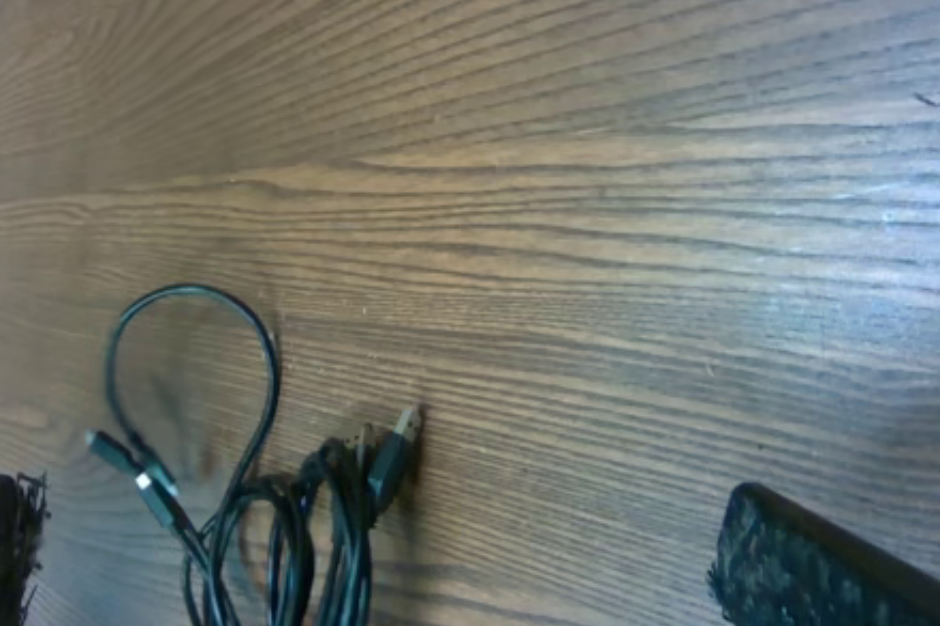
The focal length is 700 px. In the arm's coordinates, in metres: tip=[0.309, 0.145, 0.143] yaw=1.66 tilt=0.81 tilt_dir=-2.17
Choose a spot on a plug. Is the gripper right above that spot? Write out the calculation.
Plug: at (396, 454)
Where the gripper would land: (702, 395)
Offset right in the picture ≈ -0.115 m
Offset up in the picture ≈ -0.034 m
Picture right, in the arm's axes = (cos(yaw), sin(yaw)) = (cos(1.66), sin(1.66)) = (-0.089, 0.996)
Picture up, in the arm's axes = (-sin(yaw), cos(yaw)) = (-0.996, -0.089)
Move = offset right · picture right + offset up · picture up = -0.115 · (-0.089, 0.996) + (-0.034) · (-0.996, -0.089) = (0.044, -0.112) m
Goal = tip + move = (0.309, 0.145) + (0.044, -0.112) = (0.353, 0.033) m
Distance to move = √(0.044² + (-0.112)²) = 0.120 m
Lined up (within 0.02 m)? 0.120 ≥ 0.02, so no
